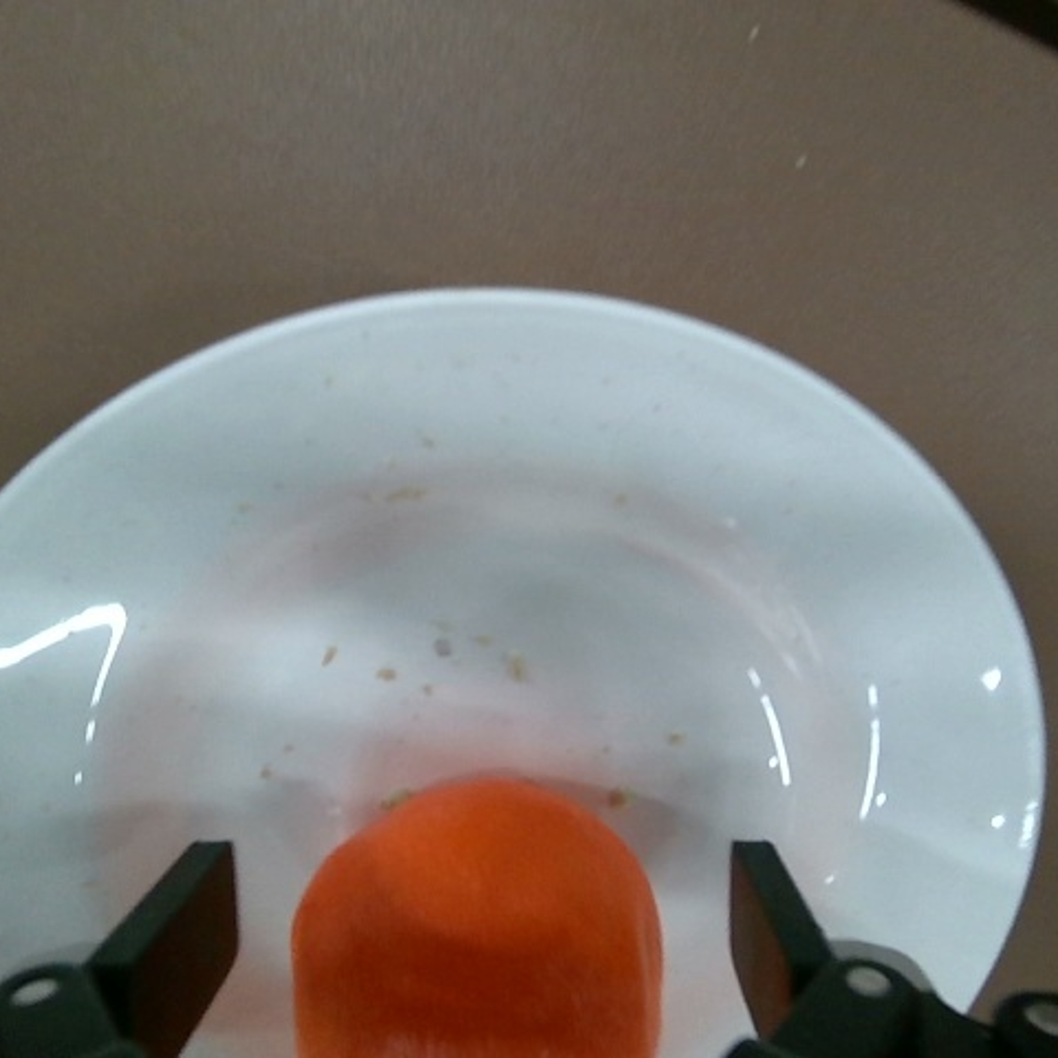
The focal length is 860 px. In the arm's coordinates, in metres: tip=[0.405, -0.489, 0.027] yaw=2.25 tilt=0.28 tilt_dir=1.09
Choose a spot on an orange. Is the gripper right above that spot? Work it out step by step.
Orange: pixel (479, 926)
Where the gripper would land: (484, 861)
Error right in the picture: about -0.002 m
Error up in the picture: about 0.008 m, ignoring height (the point only appears below the landing spot because of the viewpoint)
Picture right, in the arm's axes = (cos(yaw), sin(yaw)) = (cos(2.25), sin(2.25)) = (-0.628, 0.778)
Picture up, in the arm's axes = (-sin(yaw), cos(yaw)) = (-0.778, -0.628)
Move = error right * picture right + error up * picture up = -0.002 * (-0.628, 0.778) + 0.008 * (-0.778, -0.628) = (-0.005, -0.007) m
Target = tip + move = (0.405, -0.489) + (-0.005, -0.007) = (0.400, -0.496) m
Distance to move = sqrt((-0.005)^2 + (-0.007)^2) = 0.009 m
Lined up (within 0.02 m)? 0.009 < 0.02, so yes
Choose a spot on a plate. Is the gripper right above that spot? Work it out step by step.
Plate: pixel (488, 441)
Where the gripper would land: (484, 861)
Error right in the picture: about 0.006 m
Error up in the picture: about 0.077 m
Picture right, in the arm's axes = (cos(yaw), sin(yaw)) = (cos(2.25), sin(2.25)) = (-0.628, 0.778)
Picture up, in the arm's axes = (-sin(yaw), cos(yaw)) = (-0.778, -0.628)
Move = error right * picture right + error up * picture up = 0.006 * (-0.628, 0.778) + 0.077 * (-0.778, -0.628) = (-0.064, -0.044) m
Target = tip + move = (0.405, -0.489) + (-0.064, -0.044) = (0.341, -0.533) m
Distance to move = sqrt((-0.064)^2 + (-0.044)^2) = 0.078 m
Lined up (within 0.02 m)? 0.078 >= 0.02, so no
